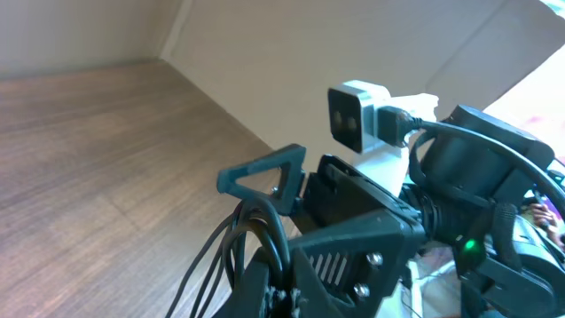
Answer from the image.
more distant of the surface at (16, 243) / the surface at (327, 235): The surface at (16, 243).
more distant of the surface at (107, 275) / the surface at (396, 93): The surface at (396, 93).
more distant of the surface at (226, 138) / the surface at (92, 128): The surface at (226, 138).
Euclidean distance the surface at (226, 138) to the surface at (92, 128): 12.7 in.
